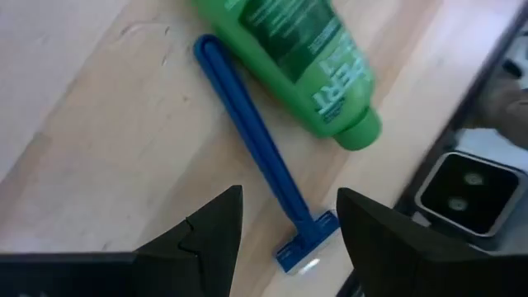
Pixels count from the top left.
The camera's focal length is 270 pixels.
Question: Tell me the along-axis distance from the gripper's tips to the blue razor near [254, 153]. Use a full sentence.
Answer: The remaining forward travel before the fingers are even with the blue razor near [254, 153] is 0.6 centimeters.

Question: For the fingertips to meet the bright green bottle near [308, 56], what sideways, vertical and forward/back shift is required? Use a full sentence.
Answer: To touch the bright green bottle near [308, 56], the robot must shift its gripper 0.4 centimeters right, 5.5 centimeters up and 0.3 centimeters back.

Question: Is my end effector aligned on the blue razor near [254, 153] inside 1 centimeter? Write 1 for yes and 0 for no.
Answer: 0

